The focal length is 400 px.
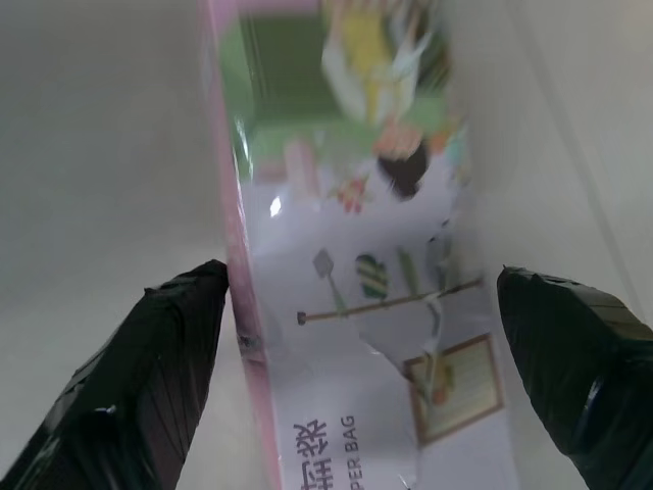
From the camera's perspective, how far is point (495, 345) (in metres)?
0.10

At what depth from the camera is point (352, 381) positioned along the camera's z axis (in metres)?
0.08

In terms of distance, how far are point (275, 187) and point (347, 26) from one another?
3.7cm

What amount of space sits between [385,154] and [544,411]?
2.38 inches

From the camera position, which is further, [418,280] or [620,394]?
[418,280]

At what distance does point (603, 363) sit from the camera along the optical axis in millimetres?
63

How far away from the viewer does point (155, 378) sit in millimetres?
61

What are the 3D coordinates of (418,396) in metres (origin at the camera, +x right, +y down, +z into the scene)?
(0.021, 0.033, 0.089)

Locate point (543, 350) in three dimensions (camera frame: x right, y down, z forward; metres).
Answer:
(0.044, 0.020, 0.079)

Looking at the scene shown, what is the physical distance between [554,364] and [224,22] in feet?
0.30

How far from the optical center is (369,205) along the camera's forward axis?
85mm

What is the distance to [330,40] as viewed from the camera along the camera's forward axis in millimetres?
82

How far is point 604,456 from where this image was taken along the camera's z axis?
64mm

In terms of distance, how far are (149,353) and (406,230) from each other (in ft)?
0.18

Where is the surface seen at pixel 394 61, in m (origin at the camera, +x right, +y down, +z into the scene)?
(0.015, -0.040, 0.085)

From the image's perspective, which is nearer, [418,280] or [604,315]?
[604,315]

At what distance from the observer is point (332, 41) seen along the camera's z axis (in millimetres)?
82

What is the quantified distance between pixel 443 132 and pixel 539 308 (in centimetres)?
4.3

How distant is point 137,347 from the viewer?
0.205 feet
